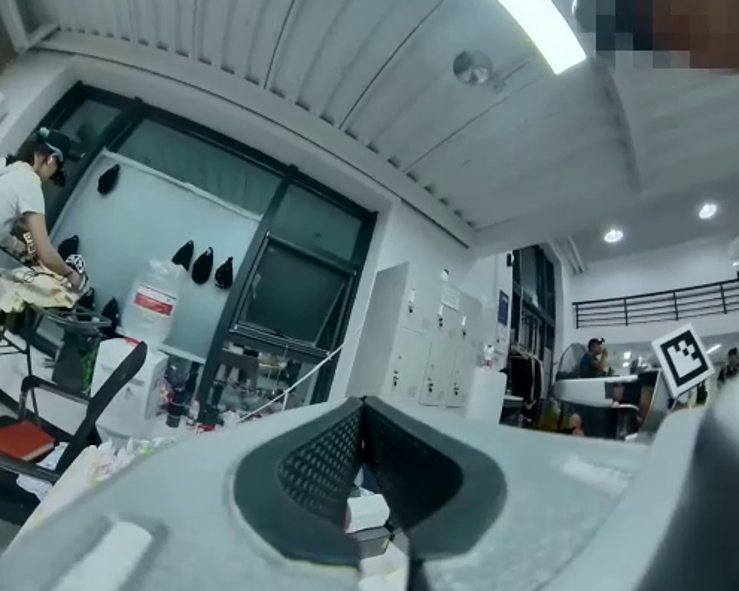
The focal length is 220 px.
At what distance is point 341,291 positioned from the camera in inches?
83.18

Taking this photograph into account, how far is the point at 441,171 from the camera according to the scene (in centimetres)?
193.2

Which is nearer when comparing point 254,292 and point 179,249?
point 179,249

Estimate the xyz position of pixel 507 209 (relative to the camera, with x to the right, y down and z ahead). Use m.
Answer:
(1.490, -0.922, 2.124)

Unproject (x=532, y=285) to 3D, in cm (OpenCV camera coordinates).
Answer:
(374.4, -21.5, 454.5)

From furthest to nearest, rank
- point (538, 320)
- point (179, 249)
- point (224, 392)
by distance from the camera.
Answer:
1. point (538, 320)
2. point (224, 392)
3. point (179, 249)

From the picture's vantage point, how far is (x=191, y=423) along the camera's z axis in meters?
1.12

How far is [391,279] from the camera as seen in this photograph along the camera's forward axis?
1629 millimetres

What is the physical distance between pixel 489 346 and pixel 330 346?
4.862 ft

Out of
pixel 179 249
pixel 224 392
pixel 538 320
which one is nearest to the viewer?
pixel 179 249

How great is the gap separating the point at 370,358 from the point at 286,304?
3.026ft

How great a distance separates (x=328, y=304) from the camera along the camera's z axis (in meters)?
2.10

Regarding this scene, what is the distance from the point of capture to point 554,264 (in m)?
5.57

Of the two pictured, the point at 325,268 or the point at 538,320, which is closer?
the point at 325,268

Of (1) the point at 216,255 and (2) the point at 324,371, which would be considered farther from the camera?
(2) the point at 324,371

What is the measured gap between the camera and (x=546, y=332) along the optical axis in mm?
4785

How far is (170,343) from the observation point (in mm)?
1308

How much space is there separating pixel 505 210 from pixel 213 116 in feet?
9.76

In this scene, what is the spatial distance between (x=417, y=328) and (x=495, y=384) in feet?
3.56

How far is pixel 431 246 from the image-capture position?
2300 millimetres

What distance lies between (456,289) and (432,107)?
55.74 inches

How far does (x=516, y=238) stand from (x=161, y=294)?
3016mm

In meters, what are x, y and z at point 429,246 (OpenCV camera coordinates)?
(0.633, -0.514, 2.285)
